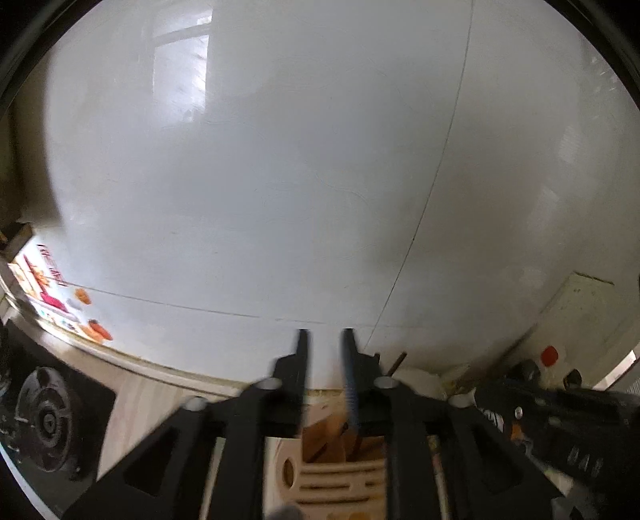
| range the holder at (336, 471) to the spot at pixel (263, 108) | 0.26 m |
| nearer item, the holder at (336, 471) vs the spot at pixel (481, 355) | The holder at (336, 471) |
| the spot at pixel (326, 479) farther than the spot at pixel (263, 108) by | 0.04 m |
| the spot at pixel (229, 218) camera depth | 0.15 m |
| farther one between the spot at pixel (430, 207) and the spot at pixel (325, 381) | The spot at pixel (325, 381) |
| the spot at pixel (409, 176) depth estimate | 0.13 m |
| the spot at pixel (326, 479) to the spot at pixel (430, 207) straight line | 0.22 m |
